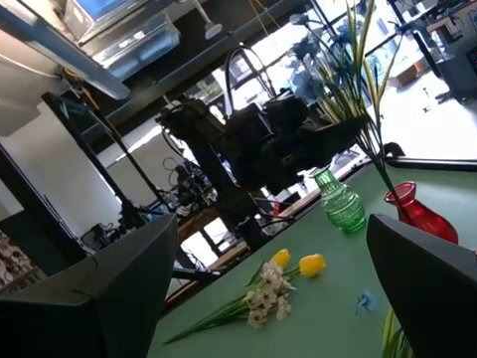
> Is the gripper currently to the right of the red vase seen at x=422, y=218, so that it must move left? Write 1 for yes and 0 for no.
0
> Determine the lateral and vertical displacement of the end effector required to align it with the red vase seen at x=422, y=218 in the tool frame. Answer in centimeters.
21 to the right; 14 down
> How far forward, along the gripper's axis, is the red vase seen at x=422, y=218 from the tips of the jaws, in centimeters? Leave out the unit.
27
